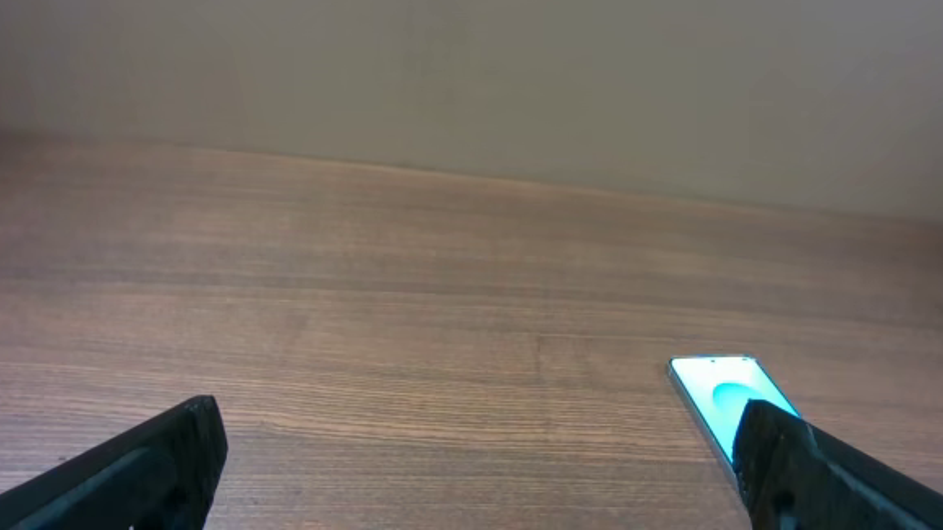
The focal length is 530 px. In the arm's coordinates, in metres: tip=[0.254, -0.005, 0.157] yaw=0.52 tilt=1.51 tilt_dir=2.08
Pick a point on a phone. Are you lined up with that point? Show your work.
Phone: at (718, 382)
Where the gripper would land if lowered vertically: below the image
Gap right in the image ≈ 0.180 m
Gap up in the image ≈ 0.197 m
Image right, in the arm's axes = (cos(yaw), sin(yaw)) = (cos(0.52), sin(0.52)) = (0.868, 0.497)
Image up, in the arm's axes = (-sin(yaw), cos(yaw)) = (-0.497, 0.868)
Move = gap right × image right + gap up × image up = 0.180 × (0.868, 0.497) + 0.197 × (-0.497, 0.868) = (0.058, 0.260) m
New position = tip + move = (0.254, -0.005) + (0.058, 0.260) = (0.312, 0.255) m
Length of the move = √(0.058² + 0.260²) = 0.266 m
Lined up (within 0.02 m)? 0.266 ≥ 0.02, so no
